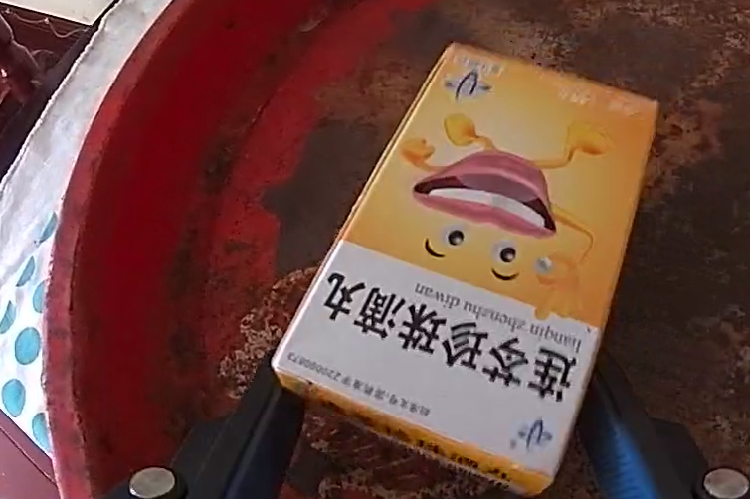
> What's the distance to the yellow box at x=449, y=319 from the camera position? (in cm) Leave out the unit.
10.3
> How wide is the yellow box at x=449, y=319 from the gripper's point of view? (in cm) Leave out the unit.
5.0
